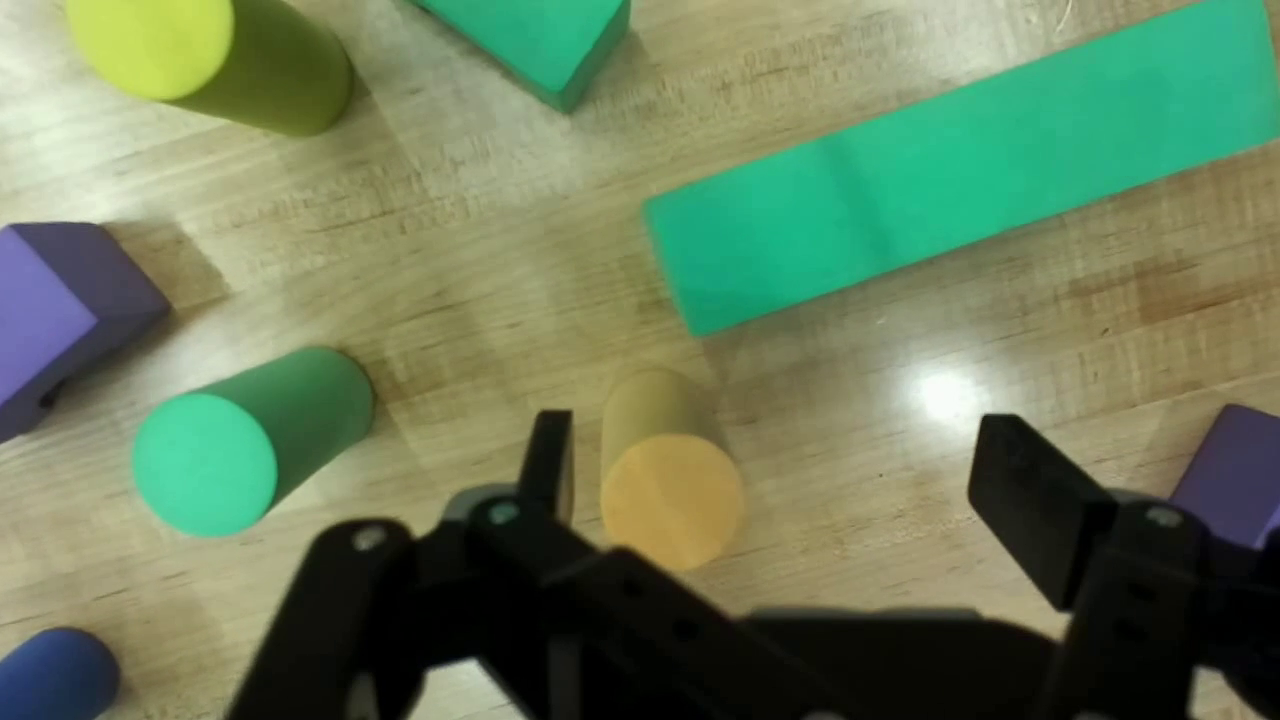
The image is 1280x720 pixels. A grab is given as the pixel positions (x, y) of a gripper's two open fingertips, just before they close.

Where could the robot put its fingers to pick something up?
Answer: [[627, 535], [712, 375]]

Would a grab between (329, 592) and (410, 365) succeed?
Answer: No

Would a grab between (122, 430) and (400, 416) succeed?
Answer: Yes

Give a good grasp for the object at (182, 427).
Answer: [[207, 344], [319, 521]]

